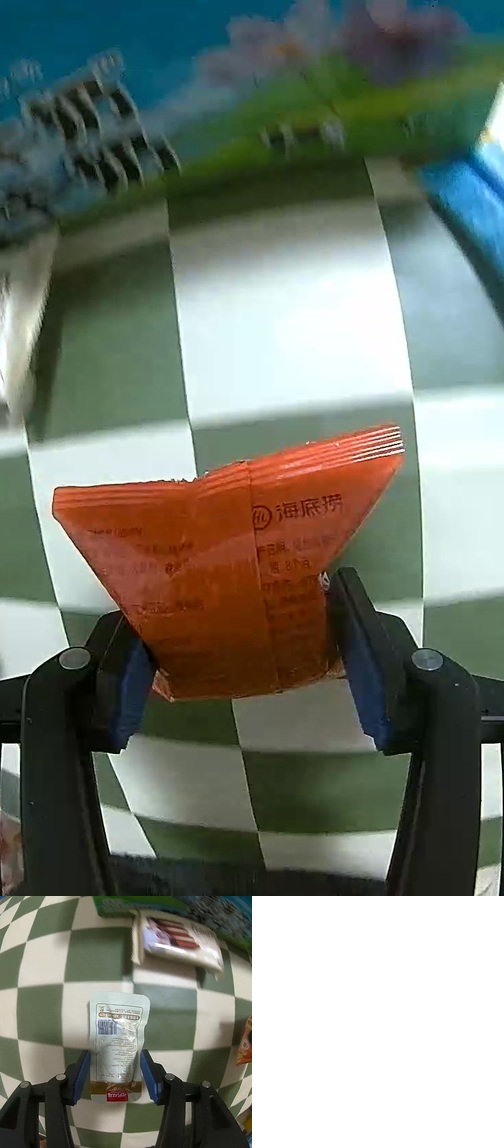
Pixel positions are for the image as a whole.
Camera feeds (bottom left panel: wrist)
farther from camera (the green-and-cream checkered cloth at (41, 1011) vs the pale white snack pouch at (117, 1044)): The green-and-cream checkered cloth.
the pale white snack pouch at (117, 1044) width across: 50 mm.
depth at the cream Franzzi wafer pack at (178, 942): 99 mm.
